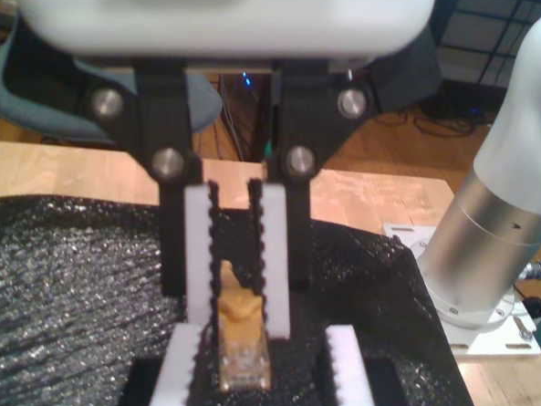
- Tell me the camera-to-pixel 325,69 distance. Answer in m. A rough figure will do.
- 0.14 metres
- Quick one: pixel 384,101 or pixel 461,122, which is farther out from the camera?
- pixel 461,122
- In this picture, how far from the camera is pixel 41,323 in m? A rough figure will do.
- 0.41 metres
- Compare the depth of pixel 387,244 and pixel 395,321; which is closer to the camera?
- pixel 395,321
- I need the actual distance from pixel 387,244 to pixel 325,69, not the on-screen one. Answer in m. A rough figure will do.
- 0.44 metres
